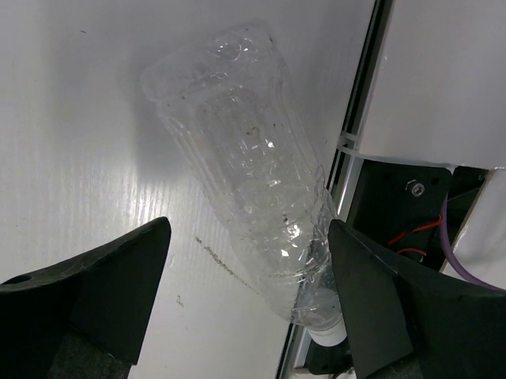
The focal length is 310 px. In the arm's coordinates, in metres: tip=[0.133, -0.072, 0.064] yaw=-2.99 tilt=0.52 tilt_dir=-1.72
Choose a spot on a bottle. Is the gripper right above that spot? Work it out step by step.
Bottle: pixel (222, 95)
Going straight down, the gripper lands at: (237, 185)
Error right in the picture ≈ -0.007 m
Error up in the picture ≈ 0.057 m
Picture right, in the arm's axes = (cos(yaw), sin(yaw)) = (cos(-2.99), sin(-2.99)) = (-0.989, -0.151)
Picture up, in the arm's axes = (-sin(yaw), cos(yaw)) = (0.151, -0.989)
Move = error right × picture right + error up × picture up = -0.007 × (-0.989, -0.151) + 0.057 × (0.151, -0.989) = (0.016, -0.055) m
Goal = tip + move = (0.133, -0.072) + (0.016, -0.055) = (0.149, -0.127) m
Distance to move = √(0.016² + (-0.055)²) = 0.057 m
Lined up (within 0.02 m)? 0.057 ≥ 0.02, so no
